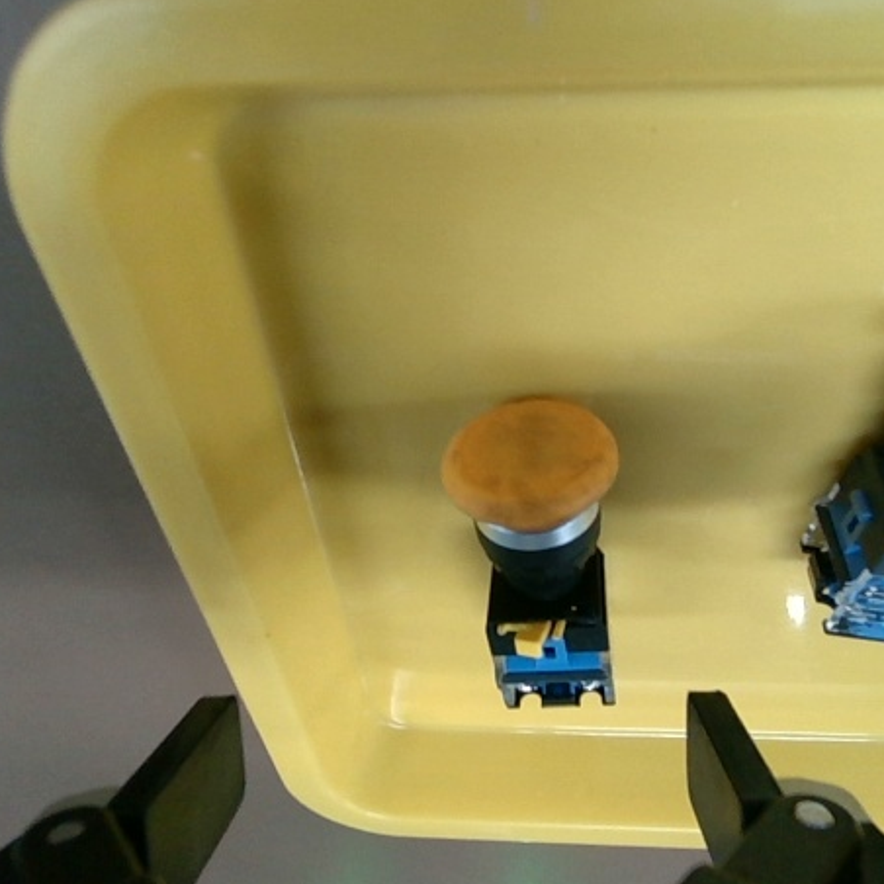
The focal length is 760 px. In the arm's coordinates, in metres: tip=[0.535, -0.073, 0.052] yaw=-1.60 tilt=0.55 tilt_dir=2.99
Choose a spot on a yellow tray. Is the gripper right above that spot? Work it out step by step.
Yellow tray: at (339, 212)
Where the gripper would land: (475, 626)
Error right in the picture ≈ -0.028 m
Error up in the picture ≈ 0.089 m
Picture right, in the arm's axes = (cos(yaw), sin(yaw)) = (cos(-1.60), sin(-1.60)) = (-0.029, -1.000)
Picture up, in the arm's axes = (-sin(yaw), cos(yaw)) = (1.000, -0.029)
Move = error right × picture right + error up × picture up = -0.028 × (-0.029, -1.000) + 0.089 × (1.000, -0.029) = (0.090, 0.025) m
Target = tip + move = (0.535, -0.073) + (0.090, 0.025) = (0.625, -0.048) m
Length of the move = √(0.090² + 0.025²) = 0.093 m
Lined up (within 0.02 m)? 0.093 ≥ 0.02, so no
